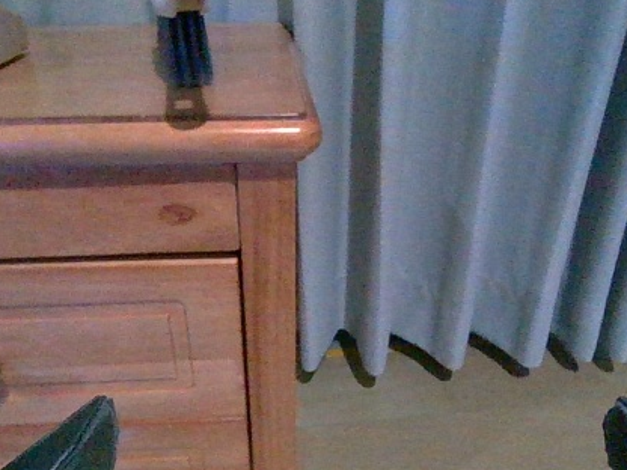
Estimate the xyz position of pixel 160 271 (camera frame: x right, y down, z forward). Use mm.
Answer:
(-105, 26, 409)

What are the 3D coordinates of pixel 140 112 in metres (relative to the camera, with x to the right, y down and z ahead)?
(-0.107, -0.076, 0.378)

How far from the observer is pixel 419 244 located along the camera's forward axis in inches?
33.07

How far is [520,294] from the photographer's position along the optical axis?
893mm

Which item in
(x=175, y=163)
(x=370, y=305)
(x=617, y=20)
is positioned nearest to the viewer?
(x=175, y=163)

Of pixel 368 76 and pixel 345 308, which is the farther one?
pixel 345 308

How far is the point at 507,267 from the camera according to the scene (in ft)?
2.871

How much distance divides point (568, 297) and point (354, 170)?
0.402 meters

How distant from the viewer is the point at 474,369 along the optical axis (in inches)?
37.91

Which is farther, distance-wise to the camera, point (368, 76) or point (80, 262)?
point (368, 76)

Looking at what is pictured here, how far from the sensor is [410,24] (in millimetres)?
671

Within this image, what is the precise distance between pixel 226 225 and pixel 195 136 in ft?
0.222

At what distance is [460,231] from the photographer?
80.9 centimetres

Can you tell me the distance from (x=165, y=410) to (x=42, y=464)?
393mm

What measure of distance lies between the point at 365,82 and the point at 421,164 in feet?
0.431

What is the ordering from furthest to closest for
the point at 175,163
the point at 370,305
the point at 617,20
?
1. the point at 370,305
2. the point at 617,20
3. the point at 175,163

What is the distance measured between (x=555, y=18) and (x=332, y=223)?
0.356 metres

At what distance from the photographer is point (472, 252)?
2.619 ft

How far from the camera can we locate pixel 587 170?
0.763m

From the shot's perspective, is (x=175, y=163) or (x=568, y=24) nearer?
(x=175, y=163)

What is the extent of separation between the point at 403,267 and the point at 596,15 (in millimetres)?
382

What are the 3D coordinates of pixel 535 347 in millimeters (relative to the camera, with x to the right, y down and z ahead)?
(337, 171, 899)

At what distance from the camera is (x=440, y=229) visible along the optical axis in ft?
2.745
